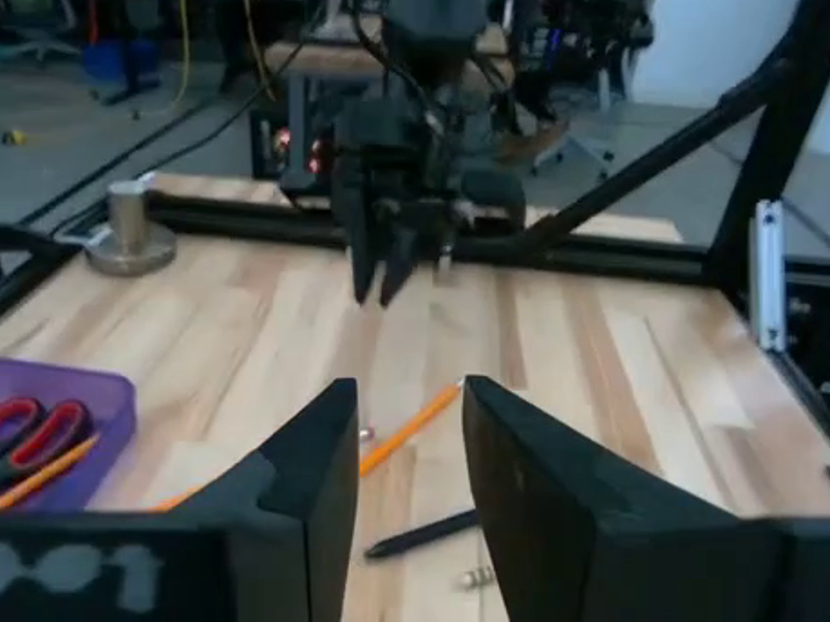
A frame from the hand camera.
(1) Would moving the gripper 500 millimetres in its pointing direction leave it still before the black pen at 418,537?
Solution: no
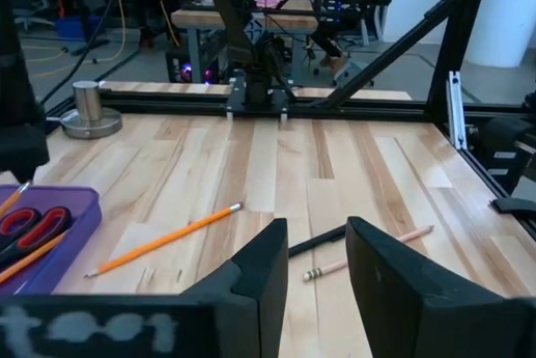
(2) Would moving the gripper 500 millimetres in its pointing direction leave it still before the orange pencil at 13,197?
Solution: no
